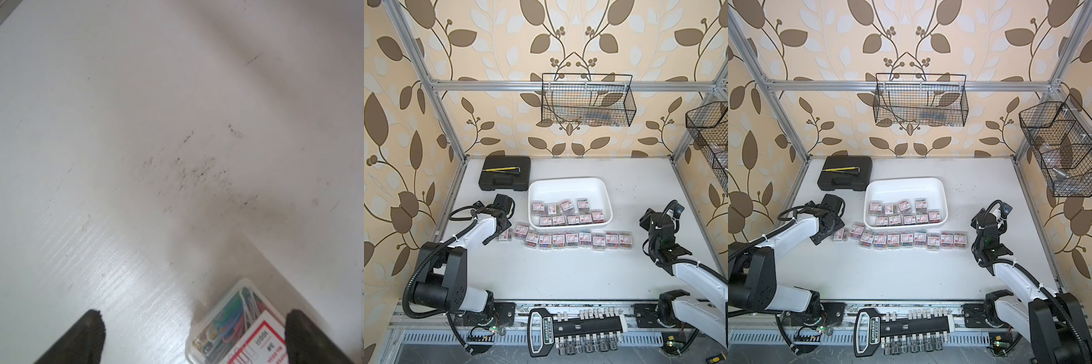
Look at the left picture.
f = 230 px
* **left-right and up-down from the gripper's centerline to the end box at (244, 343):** Right 2.6 centimeters, then down 3.3 centimeters
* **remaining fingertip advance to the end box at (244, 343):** 1.2 centimeters
